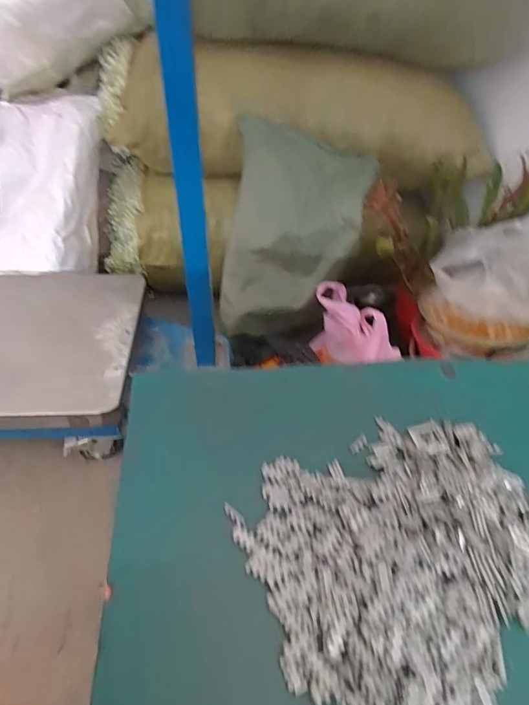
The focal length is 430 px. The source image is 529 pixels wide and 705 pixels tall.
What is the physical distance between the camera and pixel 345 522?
34.0 cm

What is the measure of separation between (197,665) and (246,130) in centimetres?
112.2

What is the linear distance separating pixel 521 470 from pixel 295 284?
765mm

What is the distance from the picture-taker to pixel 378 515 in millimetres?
348

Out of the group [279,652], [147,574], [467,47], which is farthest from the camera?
[467,47]

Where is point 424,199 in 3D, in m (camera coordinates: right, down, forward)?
(0.515, -0.492, 1.398)

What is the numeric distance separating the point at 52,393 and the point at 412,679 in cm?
88.5

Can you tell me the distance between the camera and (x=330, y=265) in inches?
42.60

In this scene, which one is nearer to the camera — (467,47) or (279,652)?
(279,652)

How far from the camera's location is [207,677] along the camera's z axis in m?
0.28

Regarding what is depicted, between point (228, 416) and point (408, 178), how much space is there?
45.40 inches

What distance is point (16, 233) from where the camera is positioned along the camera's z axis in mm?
1367

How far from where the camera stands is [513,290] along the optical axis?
1.01 m

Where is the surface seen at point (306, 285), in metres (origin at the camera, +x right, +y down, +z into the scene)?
(0.110, -0.174, 1.129)

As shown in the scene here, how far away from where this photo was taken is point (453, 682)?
276mm

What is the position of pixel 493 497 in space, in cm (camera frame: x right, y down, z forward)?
(18.8, 11.9, 35.7)

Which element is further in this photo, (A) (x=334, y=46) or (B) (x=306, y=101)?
(B) (x=306, y=101)

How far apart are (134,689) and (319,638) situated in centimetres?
12.3

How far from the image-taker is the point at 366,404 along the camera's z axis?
1.561 ft

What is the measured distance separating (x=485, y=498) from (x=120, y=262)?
135.1 cm

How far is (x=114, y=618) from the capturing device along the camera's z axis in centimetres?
30.2

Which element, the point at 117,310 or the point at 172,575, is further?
the point at 117,310

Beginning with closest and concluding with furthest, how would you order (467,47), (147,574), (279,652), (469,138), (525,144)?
(279,652) < (147,574) < (525,144) < (467,47) < (469,138)
